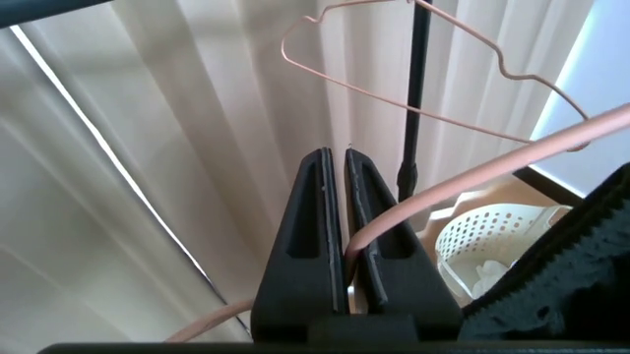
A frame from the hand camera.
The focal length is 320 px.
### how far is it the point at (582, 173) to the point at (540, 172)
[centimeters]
13.6 centimeters

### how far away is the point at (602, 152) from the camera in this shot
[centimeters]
98.4 centimeters

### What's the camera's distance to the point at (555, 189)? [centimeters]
115.7 centimeters

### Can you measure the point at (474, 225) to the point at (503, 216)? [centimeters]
9.2 centimeters

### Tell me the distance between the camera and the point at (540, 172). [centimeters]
118.9 centimeters

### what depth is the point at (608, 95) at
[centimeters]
89.6 centimeters

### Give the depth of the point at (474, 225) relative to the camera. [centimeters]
110.1 centimeters

